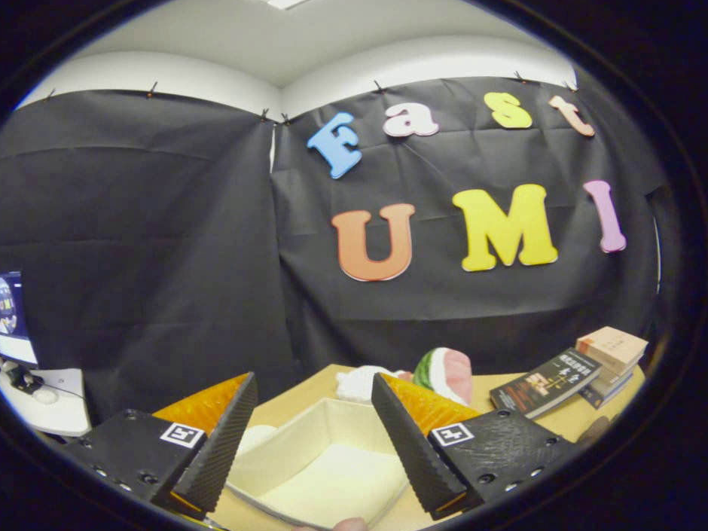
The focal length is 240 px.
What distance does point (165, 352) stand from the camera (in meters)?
0.63

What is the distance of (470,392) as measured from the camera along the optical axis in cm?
41.7

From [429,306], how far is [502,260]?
322 millimetres

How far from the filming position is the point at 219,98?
35.91 inches

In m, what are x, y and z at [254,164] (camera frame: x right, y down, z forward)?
(-0.476, -0.579, 1.028)

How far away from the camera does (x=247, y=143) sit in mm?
992

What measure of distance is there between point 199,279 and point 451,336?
95.9cm

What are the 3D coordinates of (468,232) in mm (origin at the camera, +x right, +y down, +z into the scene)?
(409, -132, 783)

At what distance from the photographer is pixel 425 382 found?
1.524 ft

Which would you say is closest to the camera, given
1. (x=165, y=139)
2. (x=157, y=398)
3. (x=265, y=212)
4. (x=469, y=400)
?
(x=469, y=400)

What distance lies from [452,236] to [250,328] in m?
0.88

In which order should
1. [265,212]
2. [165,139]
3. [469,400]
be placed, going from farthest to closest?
[265,212]
[165,139]
[469,400]

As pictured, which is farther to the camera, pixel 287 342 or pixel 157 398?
pixel 287 342

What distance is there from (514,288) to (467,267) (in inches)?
7.77

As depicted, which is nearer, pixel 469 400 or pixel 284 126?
pixel 469 400

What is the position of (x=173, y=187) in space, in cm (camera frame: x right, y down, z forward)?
(-68.6, -35.9, 70.0)

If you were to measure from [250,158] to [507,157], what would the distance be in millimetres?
1152

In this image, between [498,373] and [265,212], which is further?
[265,212]

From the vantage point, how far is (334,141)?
1.01 m

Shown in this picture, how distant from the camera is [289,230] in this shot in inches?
41.52

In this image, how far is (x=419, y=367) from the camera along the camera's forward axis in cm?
56.1

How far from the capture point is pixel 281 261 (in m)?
1.07

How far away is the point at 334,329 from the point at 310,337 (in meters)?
0.13
